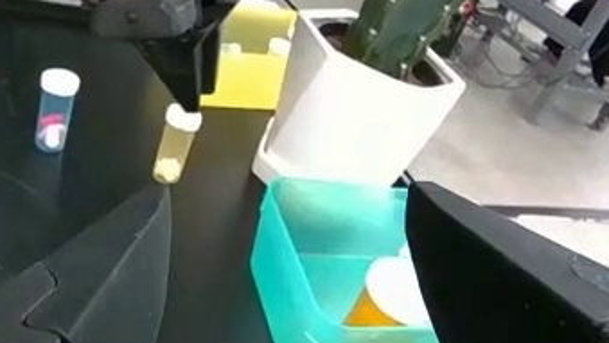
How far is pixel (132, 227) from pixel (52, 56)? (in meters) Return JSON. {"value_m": 0.507}
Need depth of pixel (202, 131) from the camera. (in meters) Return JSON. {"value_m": 0.525}
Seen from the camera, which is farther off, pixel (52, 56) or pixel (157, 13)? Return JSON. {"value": "pixel (52, 56)"}
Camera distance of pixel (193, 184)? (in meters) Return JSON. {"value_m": 0.463}
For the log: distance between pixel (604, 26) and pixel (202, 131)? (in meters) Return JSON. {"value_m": 3.102}
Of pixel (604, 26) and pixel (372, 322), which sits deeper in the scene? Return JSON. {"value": "pixel (604, 26)"}
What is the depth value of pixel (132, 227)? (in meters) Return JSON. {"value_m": 0.085}
